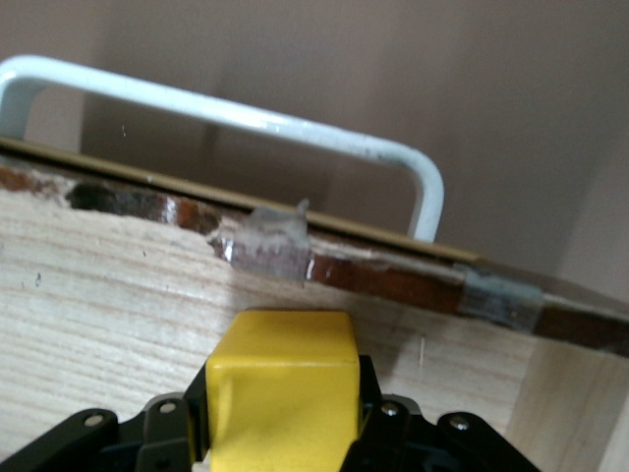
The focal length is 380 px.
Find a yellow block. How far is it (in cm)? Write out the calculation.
Location: (282, 371)
Opposite edges: (207, 391), (358, 391)
Apparent size = 358 − 207 = 151 px
Physical size ≈ 4.9 cm
Depth = focal length × physical size ÷ apparent size = 380 × 4.9 ÷ 151 = 12.3 cm
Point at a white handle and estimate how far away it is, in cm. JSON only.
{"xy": [25, 74], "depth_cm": 13.4}
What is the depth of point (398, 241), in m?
0.125
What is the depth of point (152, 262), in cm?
17.1
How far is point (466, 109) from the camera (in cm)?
25.5
